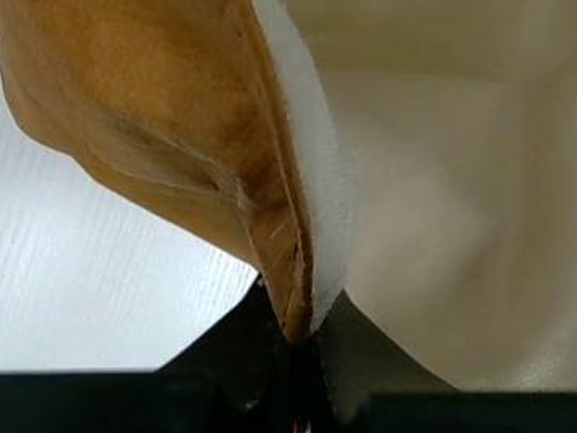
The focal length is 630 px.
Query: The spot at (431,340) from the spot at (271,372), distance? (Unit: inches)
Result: My estimate is 4.7 in.
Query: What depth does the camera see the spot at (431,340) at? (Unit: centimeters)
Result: 19.2 cm or so.
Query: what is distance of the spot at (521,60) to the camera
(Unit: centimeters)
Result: Its depth is about 28.9 cm.
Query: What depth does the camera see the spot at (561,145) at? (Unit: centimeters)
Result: Looks like 24.2 cm.
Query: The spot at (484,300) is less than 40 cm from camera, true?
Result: yes
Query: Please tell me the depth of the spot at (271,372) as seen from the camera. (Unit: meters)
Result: About 0.083 m.
